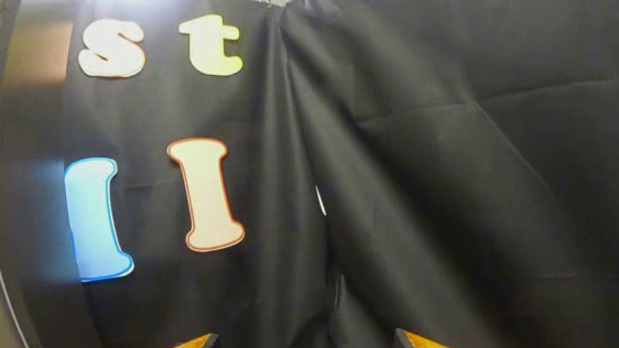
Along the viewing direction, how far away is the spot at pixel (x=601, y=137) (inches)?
15.7 in
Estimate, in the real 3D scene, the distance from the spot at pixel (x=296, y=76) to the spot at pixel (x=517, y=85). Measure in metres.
0.646 m
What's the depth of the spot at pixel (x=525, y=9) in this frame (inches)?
18.9 in
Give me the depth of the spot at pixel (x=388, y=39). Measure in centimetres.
74.7 cm
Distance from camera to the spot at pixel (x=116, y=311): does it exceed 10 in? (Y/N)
Y
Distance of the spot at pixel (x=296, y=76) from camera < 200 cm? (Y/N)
Y
